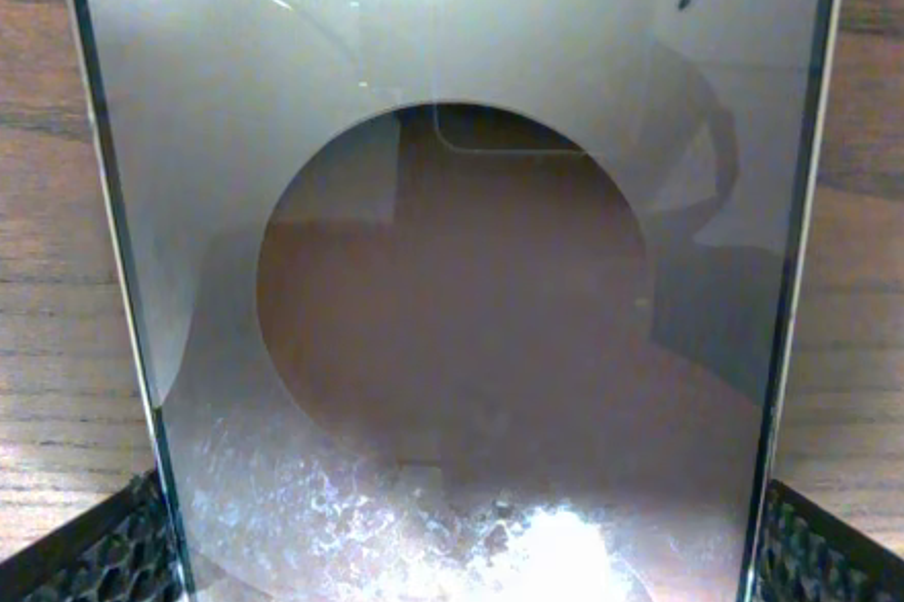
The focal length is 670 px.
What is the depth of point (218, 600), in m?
0.096
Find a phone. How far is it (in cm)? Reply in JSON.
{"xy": [460, 117], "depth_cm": 7.6}
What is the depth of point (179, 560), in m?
0.094
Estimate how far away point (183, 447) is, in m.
0.089
